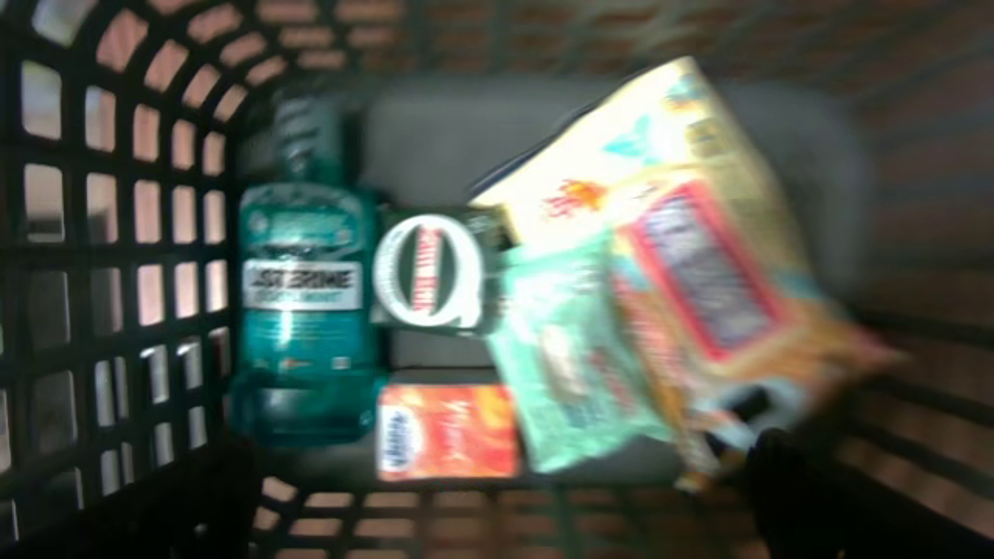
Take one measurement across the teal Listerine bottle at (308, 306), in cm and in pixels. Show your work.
Actual size: about 18.0 cm
Edge pixels: (308, 98), (308, 444)
Size in the image = 444 - 98 = 346 px
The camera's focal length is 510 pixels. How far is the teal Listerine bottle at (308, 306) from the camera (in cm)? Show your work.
Depth = focal length * actual size / size in the image = 510 * 18.0 / 346 = 26.5 cm
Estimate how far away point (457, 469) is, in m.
0.276
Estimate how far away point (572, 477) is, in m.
0.295
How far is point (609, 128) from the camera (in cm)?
27.3
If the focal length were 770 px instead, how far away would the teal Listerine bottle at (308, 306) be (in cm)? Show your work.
Depth = focal length * actual size / size in the image = 770 * 18.0 / 346 = 40.1 cm
